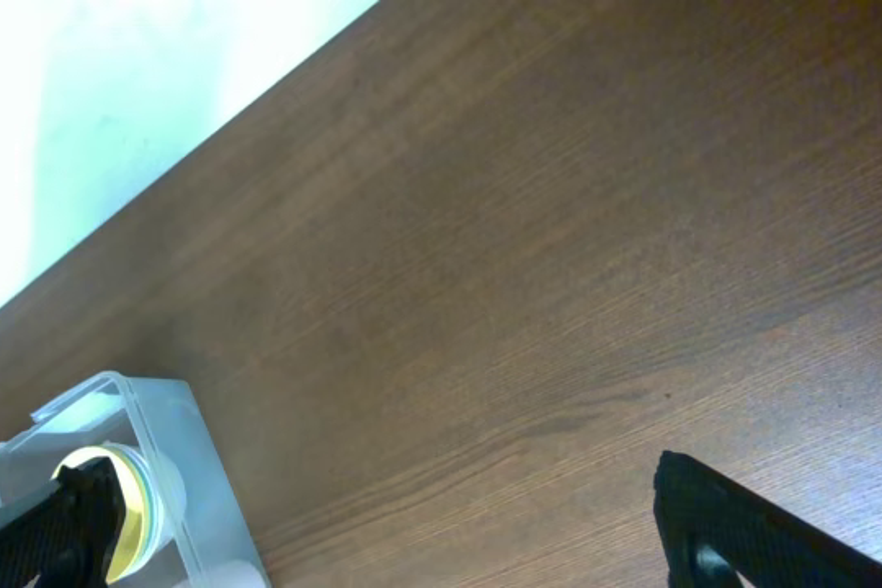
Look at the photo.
- Along the approach vector, what's the offset from the TCP to the container near (131, 415)?
- Approximately 28.1 cm.
- is the container near (131, 415) on the gripper's right side
Write 1 for yes and 0 for no.
- 0
